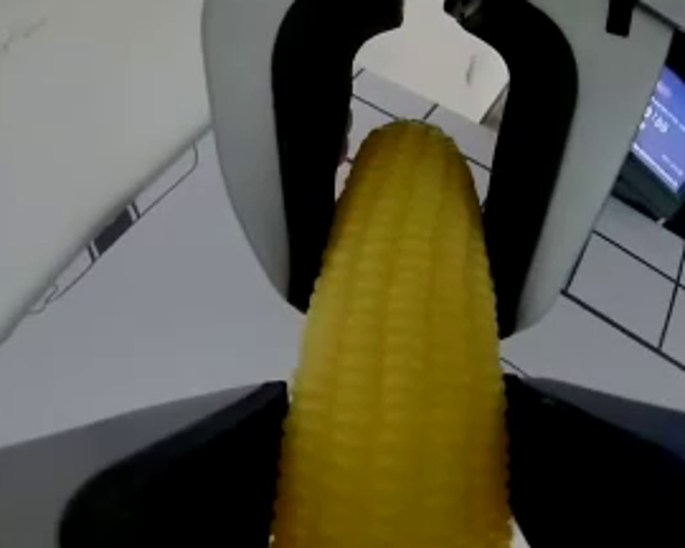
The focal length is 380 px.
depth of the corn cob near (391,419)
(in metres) Approx. 0.072 m.
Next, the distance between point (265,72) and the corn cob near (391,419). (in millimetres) Approx. 76 mm.
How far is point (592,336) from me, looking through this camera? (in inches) Approx. 7.5 in.
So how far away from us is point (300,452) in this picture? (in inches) Approx. 2.9 in.
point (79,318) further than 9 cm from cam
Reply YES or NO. YES.
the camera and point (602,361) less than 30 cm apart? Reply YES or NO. YES.
